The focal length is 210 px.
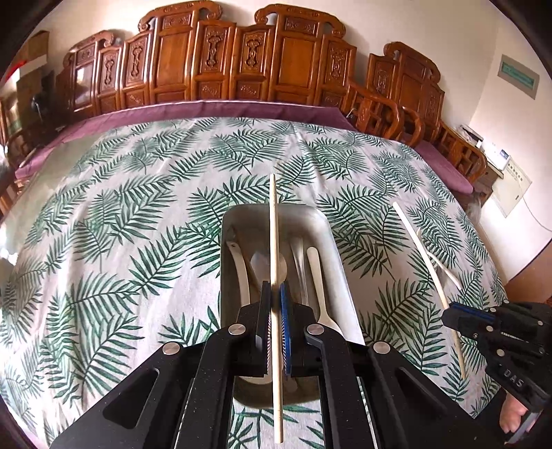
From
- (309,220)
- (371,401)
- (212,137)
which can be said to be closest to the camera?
(371,401)

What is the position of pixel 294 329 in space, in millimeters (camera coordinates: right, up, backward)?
(8, -39, -81)

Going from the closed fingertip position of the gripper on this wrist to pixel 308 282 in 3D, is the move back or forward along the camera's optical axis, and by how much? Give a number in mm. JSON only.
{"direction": "forward", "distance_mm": 120}

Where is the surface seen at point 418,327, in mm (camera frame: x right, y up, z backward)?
(200, -130, -227)

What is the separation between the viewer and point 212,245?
0.881 feet

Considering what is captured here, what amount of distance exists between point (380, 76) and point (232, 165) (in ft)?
4.21

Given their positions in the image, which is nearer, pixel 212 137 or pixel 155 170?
pixel 155 170

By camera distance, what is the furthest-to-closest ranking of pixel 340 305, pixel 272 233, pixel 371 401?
1. pixel 340 305
2. pixel 272 233
3. pixel 371 401

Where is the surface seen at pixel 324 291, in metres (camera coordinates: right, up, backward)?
(0.058, -0.067, -0.242)

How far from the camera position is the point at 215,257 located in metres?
0.26

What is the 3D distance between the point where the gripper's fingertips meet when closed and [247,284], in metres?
0.10

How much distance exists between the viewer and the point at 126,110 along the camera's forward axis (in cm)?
85.6

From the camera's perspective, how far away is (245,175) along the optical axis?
36.9 centimetres

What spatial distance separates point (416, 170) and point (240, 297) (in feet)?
2.07

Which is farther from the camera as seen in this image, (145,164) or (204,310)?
(145,164)

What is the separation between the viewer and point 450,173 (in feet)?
2.77

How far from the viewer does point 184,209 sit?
30.0cm

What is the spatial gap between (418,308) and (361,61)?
4.591ft

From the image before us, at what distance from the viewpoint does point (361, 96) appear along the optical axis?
0.89 metres

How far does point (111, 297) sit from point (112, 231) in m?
0.11

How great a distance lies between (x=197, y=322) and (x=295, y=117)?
0.95 meters

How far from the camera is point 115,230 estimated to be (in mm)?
256

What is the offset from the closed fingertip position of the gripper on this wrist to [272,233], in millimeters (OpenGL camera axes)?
(-2, 36, -17)

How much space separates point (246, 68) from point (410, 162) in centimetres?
97.3

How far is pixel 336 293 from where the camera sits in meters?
0.22

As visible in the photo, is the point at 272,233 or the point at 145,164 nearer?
the point at 272,233

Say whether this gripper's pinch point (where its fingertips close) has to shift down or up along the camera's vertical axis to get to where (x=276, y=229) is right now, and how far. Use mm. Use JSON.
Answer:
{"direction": "up", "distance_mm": 39}
